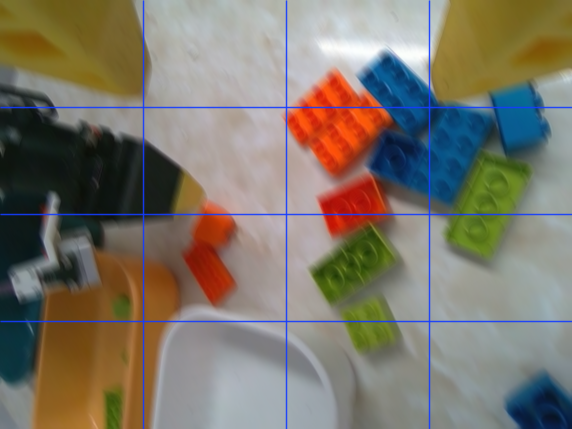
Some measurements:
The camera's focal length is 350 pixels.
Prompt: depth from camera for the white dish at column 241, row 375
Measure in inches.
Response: Approx. 13.0 inches

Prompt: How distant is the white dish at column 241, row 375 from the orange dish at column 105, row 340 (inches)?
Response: Approx. 8.4 inches

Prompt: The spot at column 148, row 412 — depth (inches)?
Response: Approx. 13.3 inches

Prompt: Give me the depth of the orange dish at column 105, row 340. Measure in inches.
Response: Approx. 17.2 inches

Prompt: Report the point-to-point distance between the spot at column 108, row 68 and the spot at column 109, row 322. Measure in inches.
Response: Approx. 17.3 inches

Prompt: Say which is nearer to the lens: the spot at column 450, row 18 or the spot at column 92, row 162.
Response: The spot at column 450, row 18

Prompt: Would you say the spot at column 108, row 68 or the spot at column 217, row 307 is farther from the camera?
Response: The spot at column 217, row 307

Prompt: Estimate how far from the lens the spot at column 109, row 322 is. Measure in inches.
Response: Approx. 17.1 inches

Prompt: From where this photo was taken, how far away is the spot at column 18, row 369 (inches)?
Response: Approx. 17.7 inches

